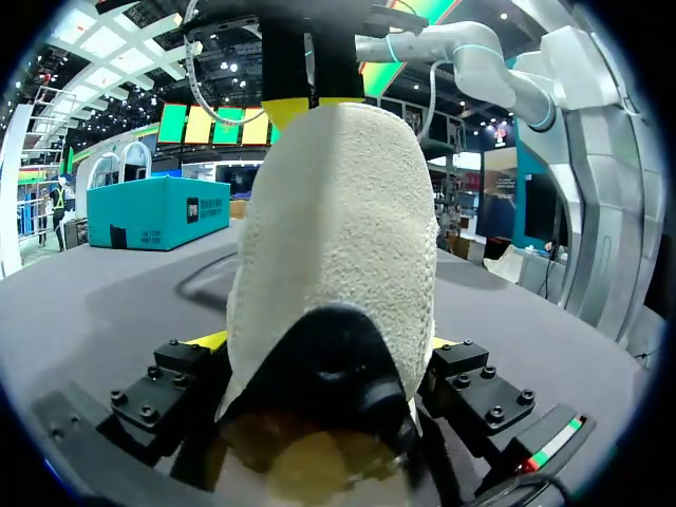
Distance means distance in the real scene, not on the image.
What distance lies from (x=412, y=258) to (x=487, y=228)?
15.256 feet

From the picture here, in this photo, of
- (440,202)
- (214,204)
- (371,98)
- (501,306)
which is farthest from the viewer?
(440,202)

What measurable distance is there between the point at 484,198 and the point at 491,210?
0.344 m

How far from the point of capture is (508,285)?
10.88 inches

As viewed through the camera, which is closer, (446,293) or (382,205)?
(382,205)

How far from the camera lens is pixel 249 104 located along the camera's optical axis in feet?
14.797

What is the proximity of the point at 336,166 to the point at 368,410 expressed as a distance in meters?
0.068

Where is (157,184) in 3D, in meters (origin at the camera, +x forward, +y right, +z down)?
(0.306, -0.316, -0.126)

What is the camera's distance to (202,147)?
436.0 cm

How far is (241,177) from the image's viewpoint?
4.693 meters

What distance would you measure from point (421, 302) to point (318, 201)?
0.041 meters

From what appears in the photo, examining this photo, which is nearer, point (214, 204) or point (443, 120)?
point (214, 204)

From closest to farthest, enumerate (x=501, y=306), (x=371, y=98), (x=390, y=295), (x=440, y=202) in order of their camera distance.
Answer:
(x=390, y=295) → (x=501, y=306) → (x=371, y=98) → (x=440, y=202)

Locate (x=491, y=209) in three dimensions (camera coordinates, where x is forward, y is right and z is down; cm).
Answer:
(343.9, 311.2, -83.1)

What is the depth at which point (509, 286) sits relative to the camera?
0.270 meters

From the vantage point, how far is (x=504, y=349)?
128 mm

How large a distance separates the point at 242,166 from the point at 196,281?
205.36 inches

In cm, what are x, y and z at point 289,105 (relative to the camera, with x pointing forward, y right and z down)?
(8.1, -1.8, -6.4)

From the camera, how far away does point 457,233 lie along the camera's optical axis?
2734 millimetres

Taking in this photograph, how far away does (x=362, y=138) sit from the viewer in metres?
0.066

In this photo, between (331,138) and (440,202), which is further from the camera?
(440,202)

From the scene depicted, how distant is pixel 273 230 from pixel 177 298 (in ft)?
0.627

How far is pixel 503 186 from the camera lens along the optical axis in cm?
310.4
